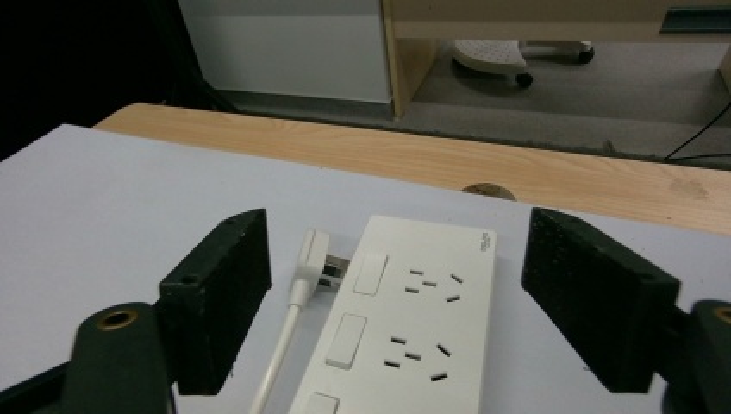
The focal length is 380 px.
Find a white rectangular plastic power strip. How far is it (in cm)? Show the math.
Location: (397, 363)
Endpoints: (330, 314), (487, 329)
Size in the image = sqrt((487 - 330)^2 + (329 - 314)^2) = 158 px
Actual size: about 8.4 cm
Distance from the camera = focal length * actual size / size in the image = 380 * 8.4 / 158 = 20.2 cm
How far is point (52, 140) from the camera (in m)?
0.466
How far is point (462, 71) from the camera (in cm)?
181.6
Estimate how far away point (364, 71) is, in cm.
149.4
